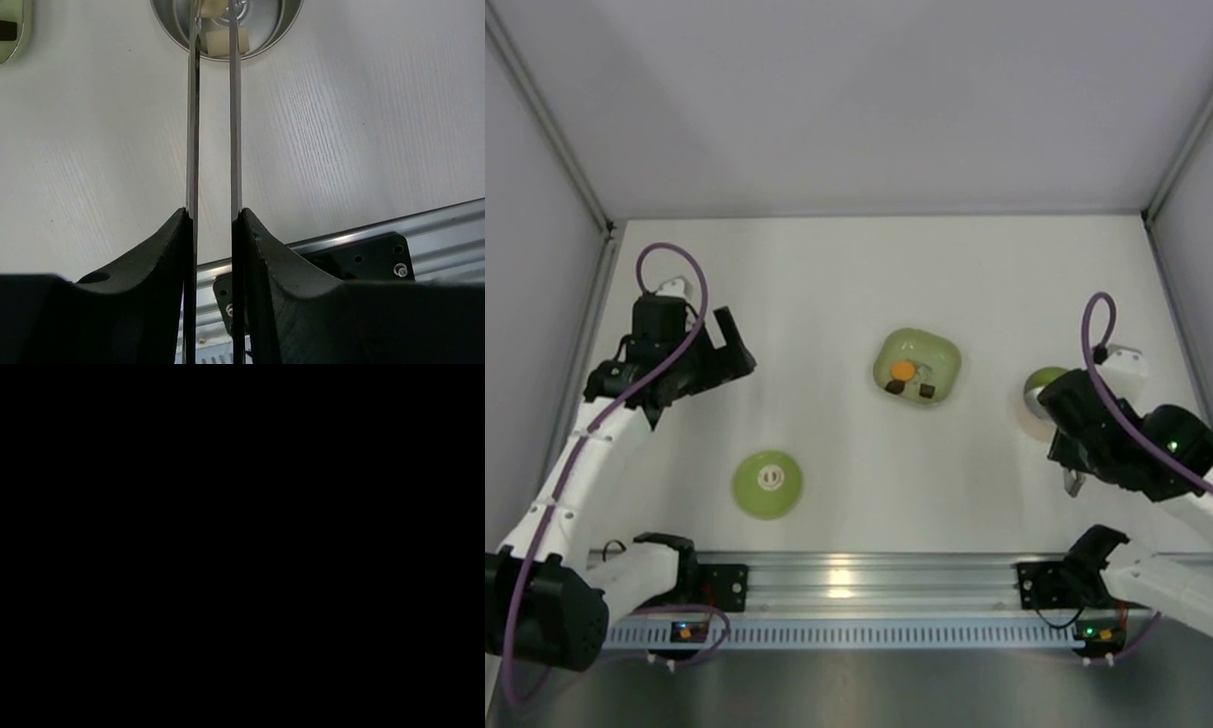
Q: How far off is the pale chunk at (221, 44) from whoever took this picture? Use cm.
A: 27.5 centimeters.
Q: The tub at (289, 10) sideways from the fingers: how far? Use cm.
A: Right by 6.0 centimeters.
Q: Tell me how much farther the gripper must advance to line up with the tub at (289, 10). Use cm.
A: 18.9 centimeters.
